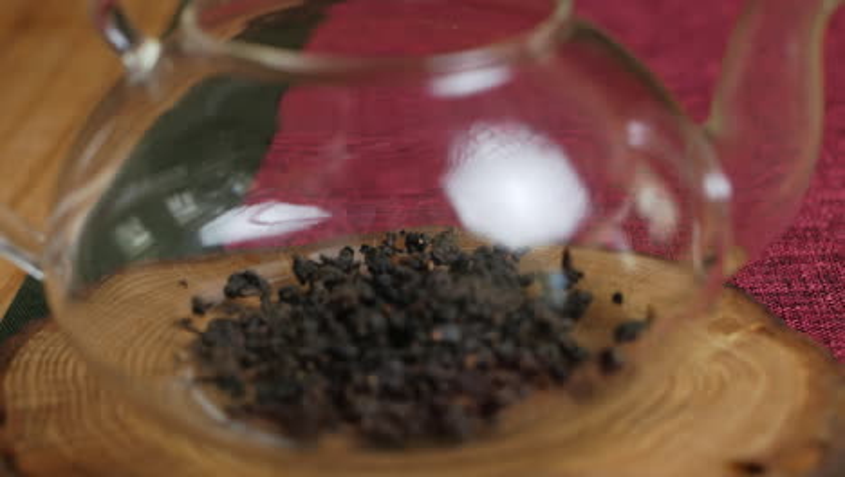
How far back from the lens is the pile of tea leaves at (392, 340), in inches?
Roughly 9.7 inches from the viewpoint.

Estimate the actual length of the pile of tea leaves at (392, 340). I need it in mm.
About 62 millimeters, I think.

